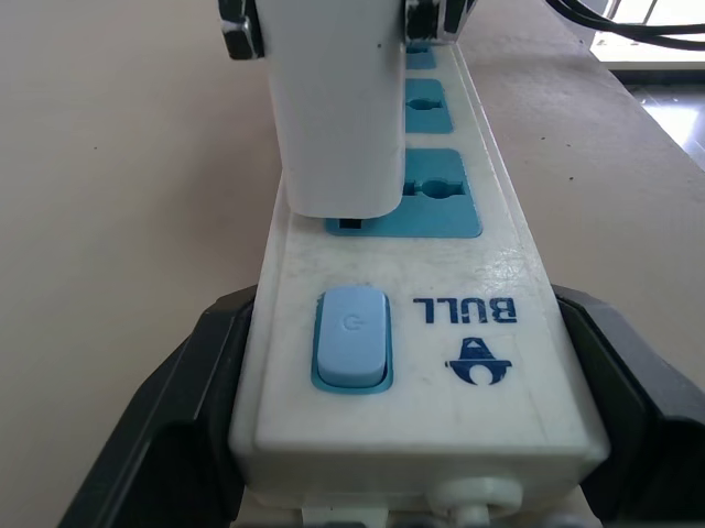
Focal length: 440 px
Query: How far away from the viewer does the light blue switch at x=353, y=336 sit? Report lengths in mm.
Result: Depth: 73 mm.
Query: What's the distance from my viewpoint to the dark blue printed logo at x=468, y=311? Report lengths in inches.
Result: Around 3.2 in.
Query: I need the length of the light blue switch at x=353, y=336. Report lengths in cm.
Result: close to 1.9 cm
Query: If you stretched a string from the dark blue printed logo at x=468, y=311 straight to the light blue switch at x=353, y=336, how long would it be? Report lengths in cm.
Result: It's about 2.3 cm.
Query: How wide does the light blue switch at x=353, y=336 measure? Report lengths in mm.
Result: About 13 mm across.
